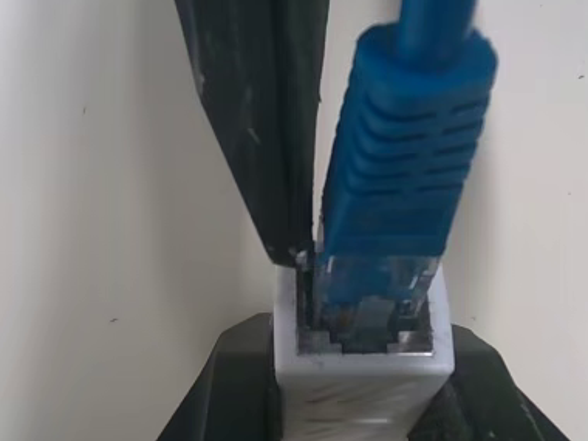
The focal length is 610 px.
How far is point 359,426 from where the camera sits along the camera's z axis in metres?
0.085

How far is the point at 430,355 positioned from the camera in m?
0.071

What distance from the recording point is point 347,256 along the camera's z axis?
6.3 cm

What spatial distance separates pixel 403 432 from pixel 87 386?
0.170ft

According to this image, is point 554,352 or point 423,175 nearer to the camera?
point 423,175

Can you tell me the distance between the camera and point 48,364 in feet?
0.328

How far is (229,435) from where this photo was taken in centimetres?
6.4

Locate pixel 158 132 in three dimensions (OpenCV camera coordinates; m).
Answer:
(-0.026, -0.017, 0.119)

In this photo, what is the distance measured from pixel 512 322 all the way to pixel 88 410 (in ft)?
0.241

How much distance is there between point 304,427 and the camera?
0.279ft

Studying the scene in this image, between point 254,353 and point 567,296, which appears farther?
point 567,296

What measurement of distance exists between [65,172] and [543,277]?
90mm

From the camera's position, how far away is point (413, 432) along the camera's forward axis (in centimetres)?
8.4

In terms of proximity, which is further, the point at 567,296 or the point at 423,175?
the point at 567,296

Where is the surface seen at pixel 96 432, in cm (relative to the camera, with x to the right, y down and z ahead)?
(-3.2, 3.5, 9.6)

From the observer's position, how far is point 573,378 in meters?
0.102

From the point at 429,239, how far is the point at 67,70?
0.300ft
